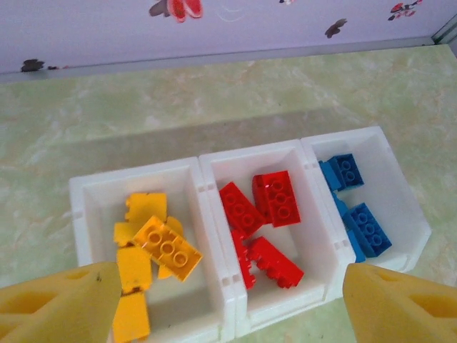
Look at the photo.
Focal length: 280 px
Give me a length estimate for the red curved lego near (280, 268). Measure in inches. Roughly 2.6 in.
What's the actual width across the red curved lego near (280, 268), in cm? Roughly 2.8 cm.
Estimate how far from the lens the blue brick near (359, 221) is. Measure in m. Roughly 0.365 m.
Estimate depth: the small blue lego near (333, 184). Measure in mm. Roughly 365 mm.
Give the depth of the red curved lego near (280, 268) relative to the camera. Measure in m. Roughly 0.309 m.
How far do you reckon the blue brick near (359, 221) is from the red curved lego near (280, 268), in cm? Roughly 13.4 cm.
